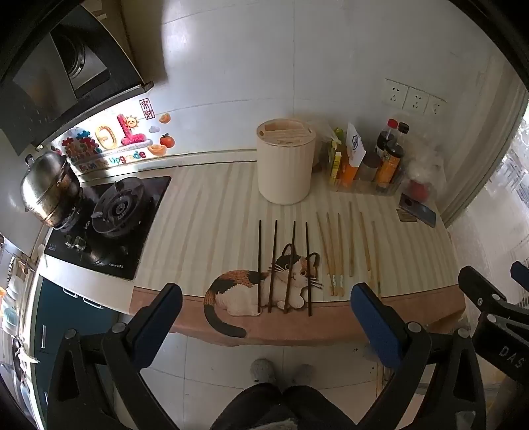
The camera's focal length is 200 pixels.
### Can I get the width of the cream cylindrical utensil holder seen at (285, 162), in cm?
13.5 cm

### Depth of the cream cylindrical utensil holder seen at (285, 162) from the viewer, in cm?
42.9 cm

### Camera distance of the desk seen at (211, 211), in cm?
54.8 cm

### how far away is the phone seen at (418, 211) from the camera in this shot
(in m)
0.523 m

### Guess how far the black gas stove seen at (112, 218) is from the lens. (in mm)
507 mm

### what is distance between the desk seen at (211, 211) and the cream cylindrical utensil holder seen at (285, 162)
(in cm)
24.9 cm

